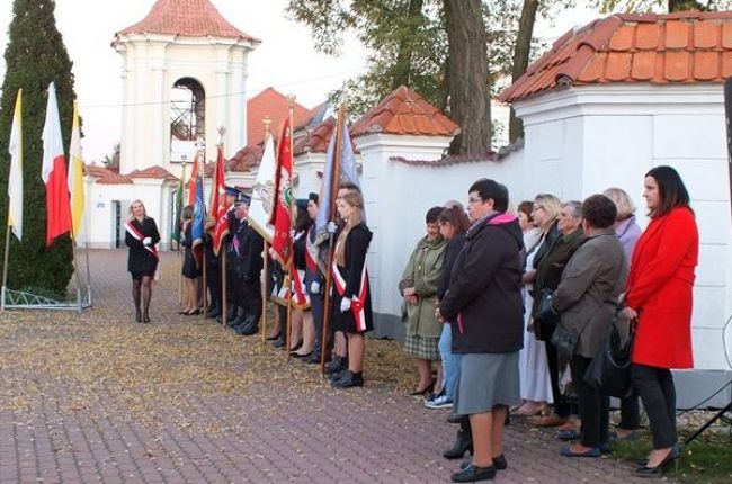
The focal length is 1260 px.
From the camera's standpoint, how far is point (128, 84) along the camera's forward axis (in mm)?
55375

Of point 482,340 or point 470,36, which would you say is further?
point 470,36

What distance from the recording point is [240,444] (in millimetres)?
8477

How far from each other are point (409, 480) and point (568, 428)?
2025mm

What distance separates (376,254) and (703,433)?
7.01m

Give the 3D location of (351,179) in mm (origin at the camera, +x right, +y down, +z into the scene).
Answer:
(-132, -584, 11812)

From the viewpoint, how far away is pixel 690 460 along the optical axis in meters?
7.62

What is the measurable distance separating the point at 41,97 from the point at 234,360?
10293 mm

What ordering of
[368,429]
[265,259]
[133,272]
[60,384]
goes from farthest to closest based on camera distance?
[133,272]
[265,259]
[60,384]
[368,429]

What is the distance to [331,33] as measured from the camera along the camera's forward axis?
1073 inches

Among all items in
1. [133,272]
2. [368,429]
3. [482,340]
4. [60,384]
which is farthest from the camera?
[133,272]

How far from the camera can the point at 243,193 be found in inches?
718

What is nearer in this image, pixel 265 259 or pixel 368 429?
pixel 368 429

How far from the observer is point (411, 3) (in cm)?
2564

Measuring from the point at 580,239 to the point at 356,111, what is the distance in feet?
72.7

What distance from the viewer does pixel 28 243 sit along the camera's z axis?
2088 centimetres

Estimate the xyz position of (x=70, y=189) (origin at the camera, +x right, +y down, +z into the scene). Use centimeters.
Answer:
(-441, -78, 1886)

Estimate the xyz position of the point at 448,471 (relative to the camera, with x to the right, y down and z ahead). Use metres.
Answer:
(0.50, 1.38, 7.60)

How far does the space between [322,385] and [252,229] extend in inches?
174

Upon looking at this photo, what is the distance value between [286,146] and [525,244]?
4.06 m

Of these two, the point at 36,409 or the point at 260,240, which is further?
the point at 260,240

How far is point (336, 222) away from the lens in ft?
38.5

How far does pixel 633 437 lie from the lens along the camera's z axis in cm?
838
